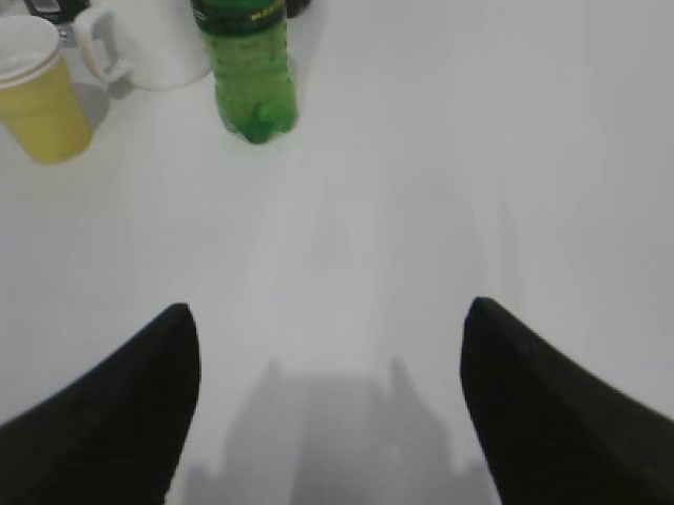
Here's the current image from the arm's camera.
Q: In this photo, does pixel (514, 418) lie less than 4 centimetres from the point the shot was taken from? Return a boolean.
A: false
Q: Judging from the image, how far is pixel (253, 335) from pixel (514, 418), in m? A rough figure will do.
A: 0.19 metres
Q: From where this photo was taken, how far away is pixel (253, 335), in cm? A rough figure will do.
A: 27 centimetres
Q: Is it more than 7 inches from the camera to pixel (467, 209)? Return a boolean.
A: true
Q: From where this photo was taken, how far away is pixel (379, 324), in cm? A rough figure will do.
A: 27 centimetres
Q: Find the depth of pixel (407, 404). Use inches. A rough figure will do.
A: 10 inches
